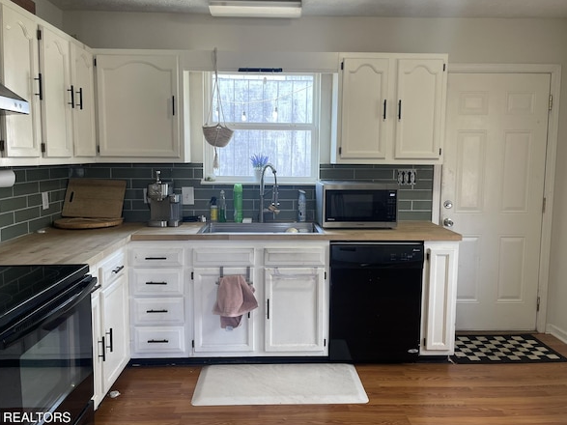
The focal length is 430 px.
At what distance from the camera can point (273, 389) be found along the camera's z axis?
8.44 ft

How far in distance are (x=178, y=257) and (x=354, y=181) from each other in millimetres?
1437

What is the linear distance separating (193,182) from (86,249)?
119 centimetres

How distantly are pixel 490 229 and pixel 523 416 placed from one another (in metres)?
1.46

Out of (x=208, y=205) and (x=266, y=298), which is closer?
(x=266, y=298)

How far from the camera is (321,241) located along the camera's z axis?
2.77 m

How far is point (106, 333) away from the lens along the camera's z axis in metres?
2.32

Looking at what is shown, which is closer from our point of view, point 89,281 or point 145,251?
point 89,281

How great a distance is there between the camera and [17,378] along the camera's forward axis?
1408 millimetres

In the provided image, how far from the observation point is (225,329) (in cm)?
280

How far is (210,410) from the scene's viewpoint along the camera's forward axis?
93.7 inches

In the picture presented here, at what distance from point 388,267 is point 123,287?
167 centimetres

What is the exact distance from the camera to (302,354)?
2.85 m

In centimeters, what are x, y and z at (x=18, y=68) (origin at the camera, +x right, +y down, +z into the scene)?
(-127, -69, 203)

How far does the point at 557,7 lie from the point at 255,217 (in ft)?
8.52

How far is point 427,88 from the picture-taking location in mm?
2969

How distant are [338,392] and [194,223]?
4.99 ft

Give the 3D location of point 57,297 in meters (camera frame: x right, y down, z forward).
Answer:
(-0.86, 0.33, 1.63)

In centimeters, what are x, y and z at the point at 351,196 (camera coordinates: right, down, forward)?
(46, -11, 291)

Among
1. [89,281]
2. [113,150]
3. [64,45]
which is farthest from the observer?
[113,150]

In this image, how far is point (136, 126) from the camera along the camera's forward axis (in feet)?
9.65

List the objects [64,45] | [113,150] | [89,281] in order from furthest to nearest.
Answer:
[113,150]
[64,45]
[89,281]

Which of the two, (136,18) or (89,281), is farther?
(136,18)
